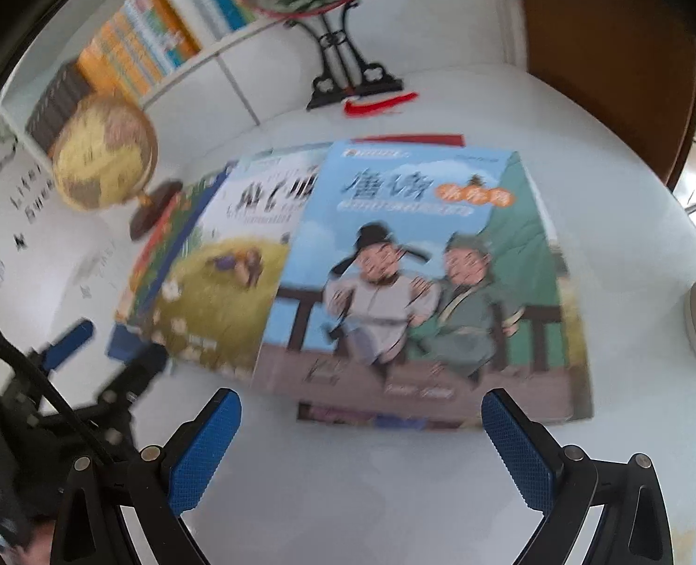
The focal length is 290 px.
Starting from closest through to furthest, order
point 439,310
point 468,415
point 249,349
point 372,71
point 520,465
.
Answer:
point 520,465 → point 468,415 → point 439,310 → point 249,349 → point 372,71

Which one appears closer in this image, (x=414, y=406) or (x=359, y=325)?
(x=414, y=406)

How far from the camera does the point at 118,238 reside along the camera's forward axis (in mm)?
475

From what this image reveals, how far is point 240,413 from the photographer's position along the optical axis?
10.6 cm

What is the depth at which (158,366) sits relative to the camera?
0.397ft

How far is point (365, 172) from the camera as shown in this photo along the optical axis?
0.707 feet

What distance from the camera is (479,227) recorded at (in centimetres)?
17.0

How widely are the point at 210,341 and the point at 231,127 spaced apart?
0.45 m

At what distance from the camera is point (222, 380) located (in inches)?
7.71

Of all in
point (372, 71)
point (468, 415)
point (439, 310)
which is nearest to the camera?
point (468, 415)

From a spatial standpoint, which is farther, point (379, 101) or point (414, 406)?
point (379, 101)

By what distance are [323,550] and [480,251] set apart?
0.672 ft

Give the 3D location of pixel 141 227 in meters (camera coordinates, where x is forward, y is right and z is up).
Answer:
(0.399, -0.357, 0.103)

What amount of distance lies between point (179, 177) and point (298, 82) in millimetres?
290

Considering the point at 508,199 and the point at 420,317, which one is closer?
the point at 420,317

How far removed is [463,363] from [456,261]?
2.40 inches

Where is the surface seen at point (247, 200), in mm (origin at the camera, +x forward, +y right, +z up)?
(254, -95, 79)

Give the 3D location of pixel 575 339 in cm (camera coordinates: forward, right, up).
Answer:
(11.9, 12.4, -2.8)

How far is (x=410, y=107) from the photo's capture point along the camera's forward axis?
32.1 centimetres

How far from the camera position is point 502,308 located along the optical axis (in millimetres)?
139

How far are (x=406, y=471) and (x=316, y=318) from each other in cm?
9.9

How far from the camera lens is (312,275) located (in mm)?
172

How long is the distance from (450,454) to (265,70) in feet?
1.82
